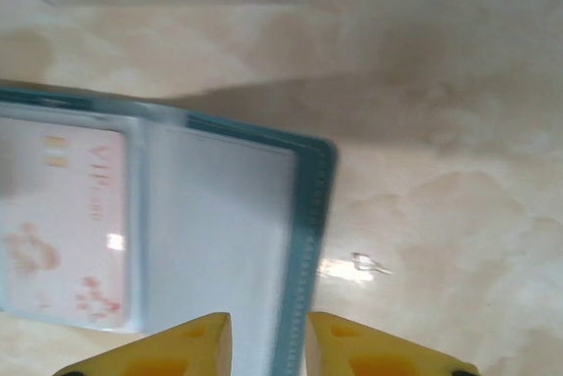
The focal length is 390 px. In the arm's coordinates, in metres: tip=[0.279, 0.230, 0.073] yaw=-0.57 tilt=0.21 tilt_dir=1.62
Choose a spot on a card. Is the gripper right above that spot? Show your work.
Card: at (59, 185)
Where the gripper would land: (286, 236)
Offset right in the picture ≈ -0.086 m
Offset up in the picture ≈ 0.018 m
Picture right, in the arm's axes = (cos(yaw), sin(yaw)) = (cos(-0.57), sin(-0.57)) = (0.842, -0.540)
Picture up, in the arm's axes = (-sin(yaw), cos(yaw)) = (0.540, 0.842)
Move = offset right · picture right + offset up · picture up = -0.086 · (0.842, -0.540) + 0.018 · (0.540, 0.842) = (-0.063, 0.062) m
Goal = tip + move = (0.279, 0.230) + (-0.063, 0.062) = (0.216, 0.292) m
Distance to move = √((-0.063)² + 0.062²) = 0.088 m
Lined up (within 0.02 m)? 0.088 ≥ 0.02, so no
